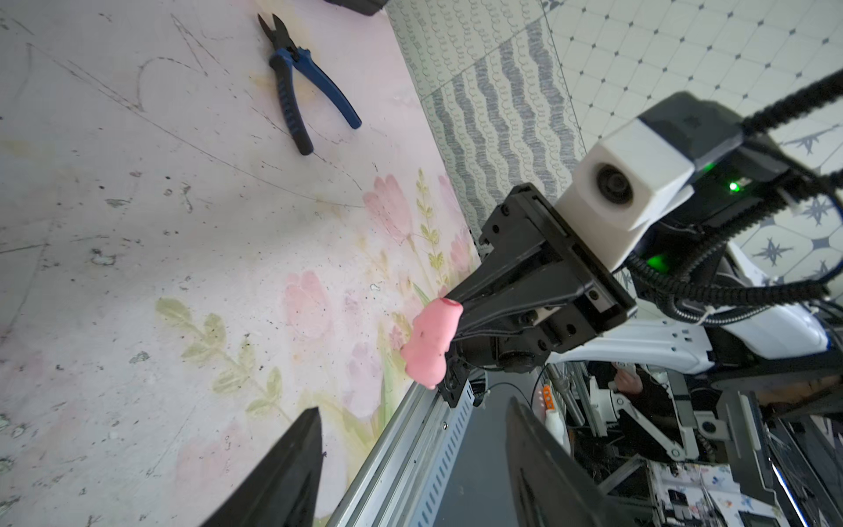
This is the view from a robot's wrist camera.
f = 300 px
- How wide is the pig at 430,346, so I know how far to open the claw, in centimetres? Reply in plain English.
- Edge to edge, the pig at 430,346 spans 2 cm.
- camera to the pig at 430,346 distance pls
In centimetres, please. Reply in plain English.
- The distance from the camera to the pig at 430,346 is 15 cm.
